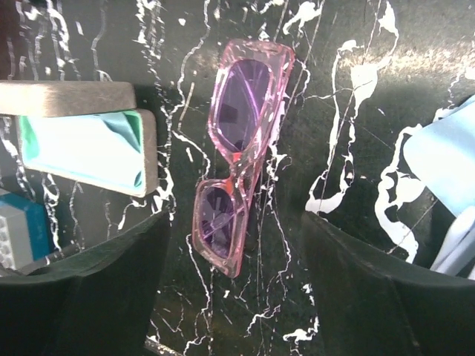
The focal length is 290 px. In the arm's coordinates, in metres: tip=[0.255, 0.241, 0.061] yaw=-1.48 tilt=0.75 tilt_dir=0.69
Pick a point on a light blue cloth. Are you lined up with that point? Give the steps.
Light blue cloth: at (439, 153)
Where the gripper would land if lowered straight down: (271, 193)
Gap right in the picture ≈ 0.089 m
Gap up in the picture ≈ 0.035 m
Picture right, in the arm's axes = (cos(yaw), sin(yaw)) = (cos(-1.48), sin(-1.48)) = (0.091, -0.996)
Picture up, in the arm's axes = (-sin(yaw), cos(yaw)) = (0.996, 0.091)
Move = gap right · picture right + gap up · picture up = 0.089 · (0.091, -0.996) + 0.035 · (0.996, 0.091) = (0.043, -0.085) m
Goal = tip + move = (0.255, 0.241) + (0.043, -0.085) = (0.298, 0.156) m
Length of the move = √(0.043² + (-0.085)²) = 0.095 m
Lined up (within 0.02 m)? 0.095 ≥ 0.02, so no
